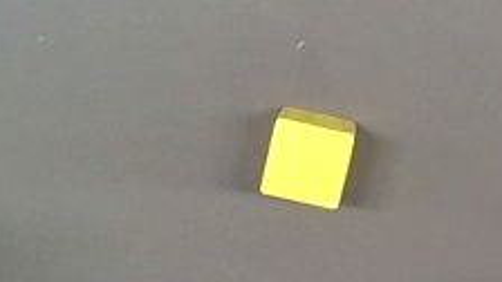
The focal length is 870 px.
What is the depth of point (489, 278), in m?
0.599
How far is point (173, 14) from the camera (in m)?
0.577
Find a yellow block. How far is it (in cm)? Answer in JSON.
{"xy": [310, 155], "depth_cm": 53.4}
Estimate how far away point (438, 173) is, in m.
0.589
